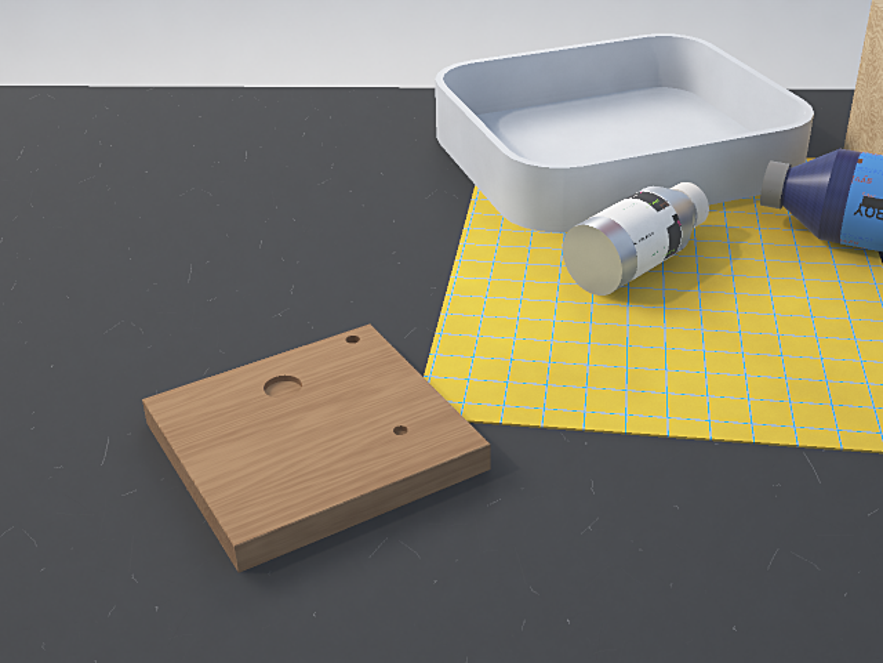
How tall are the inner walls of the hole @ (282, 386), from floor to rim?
About 4 millimetres
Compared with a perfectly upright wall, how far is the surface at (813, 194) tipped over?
About 19 degrees
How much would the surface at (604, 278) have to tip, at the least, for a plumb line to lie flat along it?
About 0 degrees
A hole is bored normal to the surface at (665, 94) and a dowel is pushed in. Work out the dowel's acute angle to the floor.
About 89 degrees
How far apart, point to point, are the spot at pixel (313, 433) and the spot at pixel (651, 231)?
About 253 millimetres
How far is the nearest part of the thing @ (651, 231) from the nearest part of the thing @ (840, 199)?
About 38 millimetres
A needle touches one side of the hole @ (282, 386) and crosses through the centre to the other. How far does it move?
About 20 millimetres
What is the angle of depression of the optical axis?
About 34 degrees
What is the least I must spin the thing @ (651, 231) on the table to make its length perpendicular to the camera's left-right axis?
About 46 degrees
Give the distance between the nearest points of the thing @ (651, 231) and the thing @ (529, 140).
About 19 millimetres
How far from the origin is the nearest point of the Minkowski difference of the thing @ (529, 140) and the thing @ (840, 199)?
About 26 millimetres
